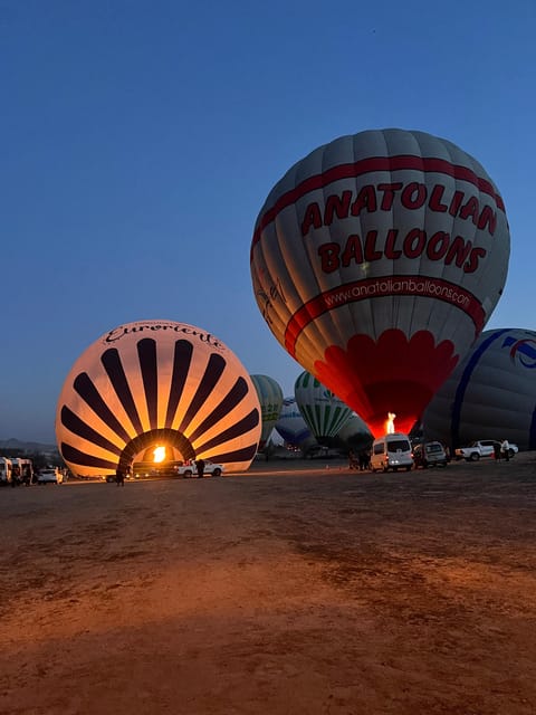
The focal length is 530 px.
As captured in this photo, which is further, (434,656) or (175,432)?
(175,432)

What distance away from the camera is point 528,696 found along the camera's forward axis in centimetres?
228

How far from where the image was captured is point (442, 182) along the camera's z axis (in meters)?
18.8

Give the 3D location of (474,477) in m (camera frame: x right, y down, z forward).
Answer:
(5.71, 3.33, 14.66)

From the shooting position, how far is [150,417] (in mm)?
23109

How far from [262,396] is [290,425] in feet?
48.4

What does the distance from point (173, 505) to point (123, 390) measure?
12.9 m

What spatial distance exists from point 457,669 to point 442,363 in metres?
18.2

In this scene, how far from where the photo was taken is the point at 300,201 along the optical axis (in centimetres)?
1959

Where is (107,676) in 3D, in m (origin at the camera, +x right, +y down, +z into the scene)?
(-0.79, 1.58, 2.62)

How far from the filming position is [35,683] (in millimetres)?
2598

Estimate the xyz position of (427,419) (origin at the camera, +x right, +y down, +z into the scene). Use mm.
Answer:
(8952, 3487, 29766)

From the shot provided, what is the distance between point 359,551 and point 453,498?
5.13 metres

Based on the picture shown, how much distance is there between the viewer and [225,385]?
81.7ft

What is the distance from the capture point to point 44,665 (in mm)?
2818

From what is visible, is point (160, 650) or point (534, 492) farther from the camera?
point (534, 492)

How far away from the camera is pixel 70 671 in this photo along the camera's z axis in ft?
8.86

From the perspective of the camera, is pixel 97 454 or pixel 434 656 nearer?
pixel 434 656

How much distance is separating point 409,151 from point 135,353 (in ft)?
45.9

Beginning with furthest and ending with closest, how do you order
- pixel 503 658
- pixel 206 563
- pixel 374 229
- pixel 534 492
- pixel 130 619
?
pixel 374 229
pixel 534 492
pixel 206 563
pixel 130 619
pixel 503 658

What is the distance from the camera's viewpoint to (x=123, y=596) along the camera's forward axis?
13.5 feet

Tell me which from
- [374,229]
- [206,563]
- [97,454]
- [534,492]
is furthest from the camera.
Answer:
[97,454]

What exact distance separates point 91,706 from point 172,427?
21530mm
